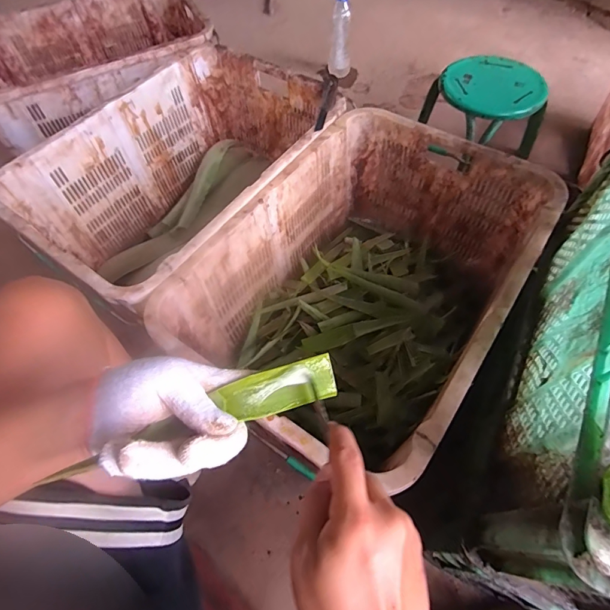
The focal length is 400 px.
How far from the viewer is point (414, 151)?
2.914 feet

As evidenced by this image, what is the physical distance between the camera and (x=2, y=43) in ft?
4.12

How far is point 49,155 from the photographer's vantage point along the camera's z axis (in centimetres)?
86.7

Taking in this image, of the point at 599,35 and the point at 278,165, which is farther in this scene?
the point at 599,35

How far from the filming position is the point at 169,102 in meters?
1.05

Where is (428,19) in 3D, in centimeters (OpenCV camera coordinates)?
(59.1, -136.1, 192.7)

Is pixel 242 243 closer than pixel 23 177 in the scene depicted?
Yes

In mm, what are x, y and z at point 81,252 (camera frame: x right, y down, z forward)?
(-575, -134, 1033)

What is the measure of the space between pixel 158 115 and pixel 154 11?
0.63 meters

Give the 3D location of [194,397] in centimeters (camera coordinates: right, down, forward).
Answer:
(-7.6, 6.4, 27.7)

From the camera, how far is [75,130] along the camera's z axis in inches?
34.93

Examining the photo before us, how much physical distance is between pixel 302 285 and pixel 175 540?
0.56 m

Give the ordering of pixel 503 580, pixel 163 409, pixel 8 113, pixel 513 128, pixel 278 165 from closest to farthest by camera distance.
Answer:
pixel 163 409 < pixel 503 580 < pixel 278 165 < pixel 8 113 < pixel 513 128

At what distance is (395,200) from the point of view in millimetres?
1024

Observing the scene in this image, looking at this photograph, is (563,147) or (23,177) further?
(563,147)

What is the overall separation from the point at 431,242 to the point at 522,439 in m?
0.65

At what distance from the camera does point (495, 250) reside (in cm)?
94.6

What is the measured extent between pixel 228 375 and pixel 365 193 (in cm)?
85.5

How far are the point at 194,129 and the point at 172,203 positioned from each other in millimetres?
223

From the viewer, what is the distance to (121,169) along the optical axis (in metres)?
1.03

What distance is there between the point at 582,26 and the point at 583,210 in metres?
1.75

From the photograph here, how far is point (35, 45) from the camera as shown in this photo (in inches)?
51.17

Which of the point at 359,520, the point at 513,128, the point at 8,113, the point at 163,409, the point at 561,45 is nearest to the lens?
the point at 359,520
